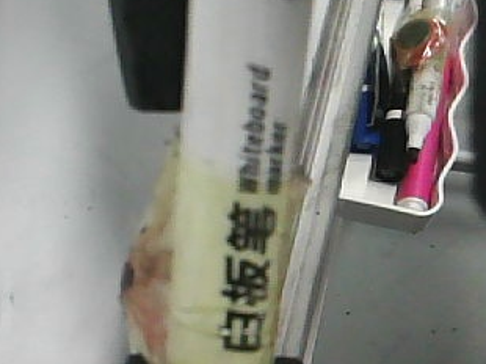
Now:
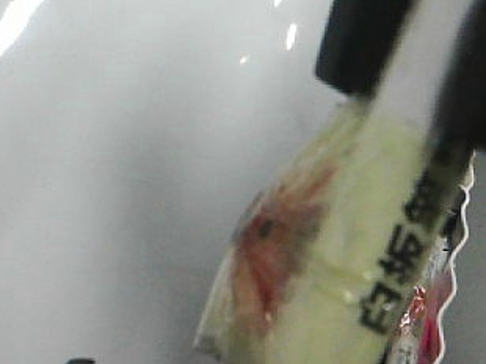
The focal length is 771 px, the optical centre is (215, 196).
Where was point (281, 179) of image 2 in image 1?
moved
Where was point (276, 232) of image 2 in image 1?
moved
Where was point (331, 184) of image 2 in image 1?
moved
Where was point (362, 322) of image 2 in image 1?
moved
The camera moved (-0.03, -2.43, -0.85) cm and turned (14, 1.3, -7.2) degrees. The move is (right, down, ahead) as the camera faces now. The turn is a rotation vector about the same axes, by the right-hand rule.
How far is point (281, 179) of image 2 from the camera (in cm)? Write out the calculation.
Match in image 1: it moved, so can't triangulate
Estimated depth ~ 12.1 cm
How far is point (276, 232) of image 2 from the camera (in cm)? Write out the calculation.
Match in image 1: it moved, so can't triangulate
Estimated depth ~ 10.9 cm
